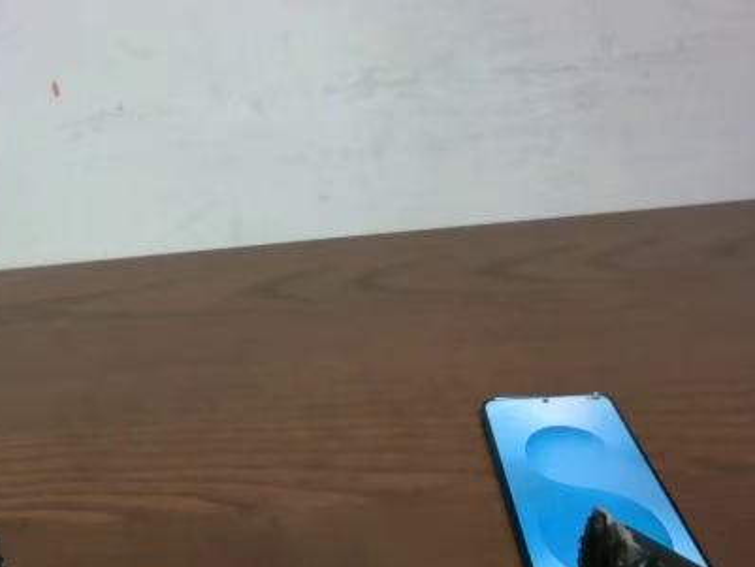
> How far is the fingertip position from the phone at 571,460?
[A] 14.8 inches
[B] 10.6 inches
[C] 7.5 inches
B
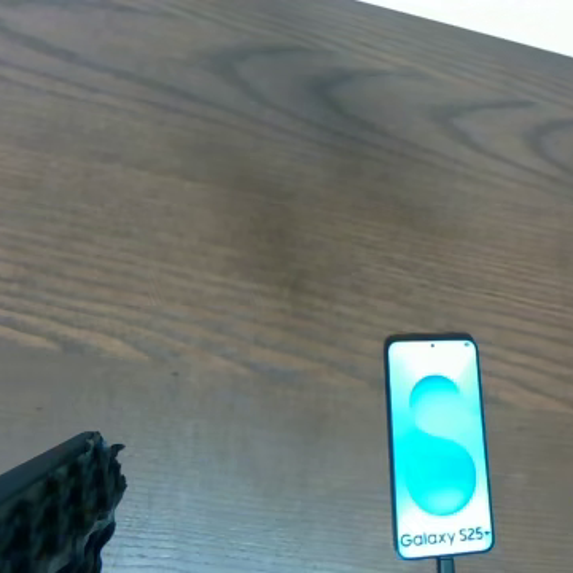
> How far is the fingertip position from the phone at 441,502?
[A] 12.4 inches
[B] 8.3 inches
A
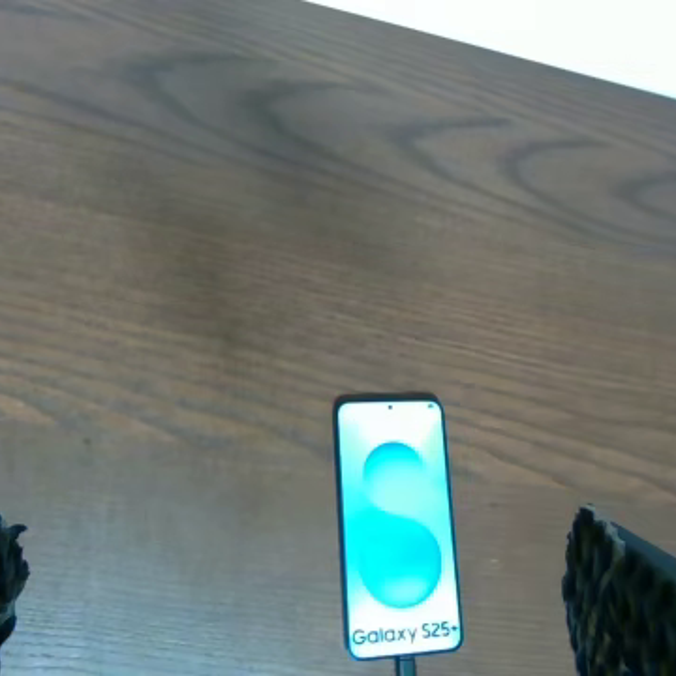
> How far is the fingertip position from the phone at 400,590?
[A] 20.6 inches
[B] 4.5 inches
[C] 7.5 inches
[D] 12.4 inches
D
